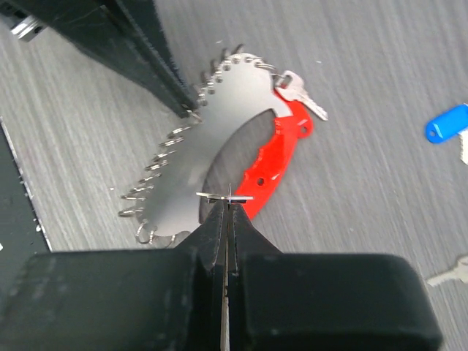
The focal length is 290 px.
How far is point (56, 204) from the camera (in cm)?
21.3
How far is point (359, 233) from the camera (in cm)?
24.6
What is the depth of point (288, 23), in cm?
23.6
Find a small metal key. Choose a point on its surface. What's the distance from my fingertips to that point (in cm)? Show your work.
Where the fingertips would meet: at (229, 209), depth ≈ 14.9 cm
Small metal key: at (289, 85), depth ≈ 23.5 cm
Ahead = object depth − fingertip depth = 23.5 − 14.9 = 8.6 cm
Right of the fingertips ≈ 4.8 cm
Down from the fingertips ≈ -9.1 cm
Distance = √(ahead² + right² + down²) = √(8.6² + 4.8² + (-9.1)²) = 13.4 cm
